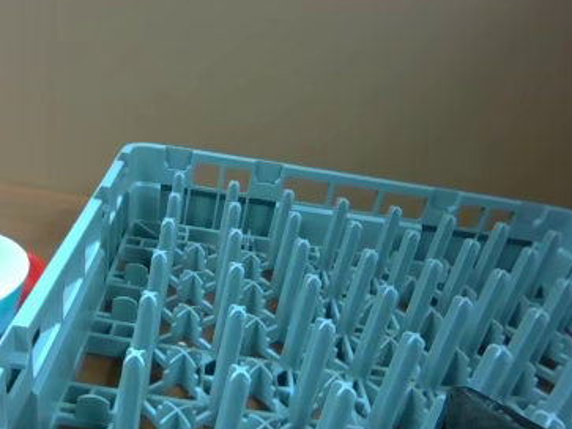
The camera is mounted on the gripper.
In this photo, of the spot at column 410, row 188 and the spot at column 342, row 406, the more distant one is the spot at column 410, row 188.
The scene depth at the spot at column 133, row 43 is 0.551 metres.
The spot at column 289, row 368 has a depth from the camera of 0.371 metres.
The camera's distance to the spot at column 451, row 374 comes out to 0.410 metres.
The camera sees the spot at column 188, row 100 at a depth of 0.581 metres.
